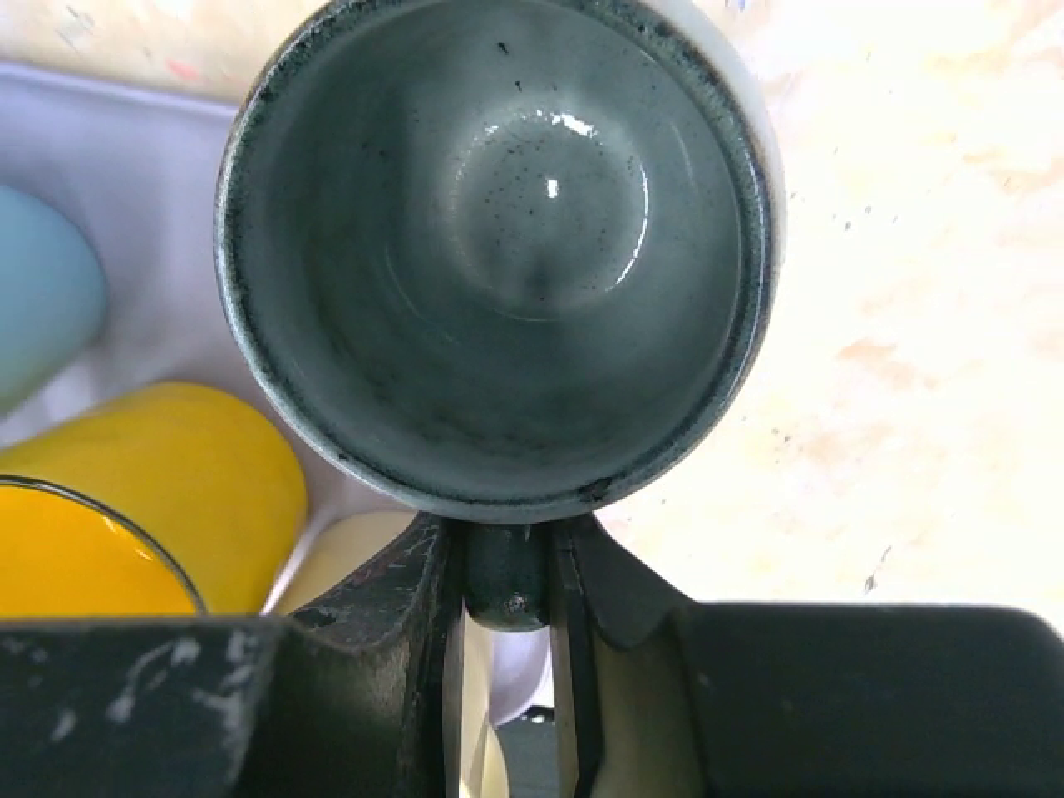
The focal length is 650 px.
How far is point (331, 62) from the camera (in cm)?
9.2
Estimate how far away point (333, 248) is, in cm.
11.5
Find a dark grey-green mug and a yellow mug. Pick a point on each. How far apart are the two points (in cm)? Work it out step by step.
Dark grey-green mug: at (501, 211), depth ≈ 12.8 cm
Yellow mug: at (160, 502), depth ≈ 16.2 cm
Difference in the image plane ≈ 10.7 cm
Depth difference = 16.2 − 12.8 = 3.4 cm
Straight-line distance = √(difference in the image plane² + depth difference²) = √(10.7² + 3.4²) = 11.2 cm
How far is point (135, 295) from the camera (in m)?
0.220
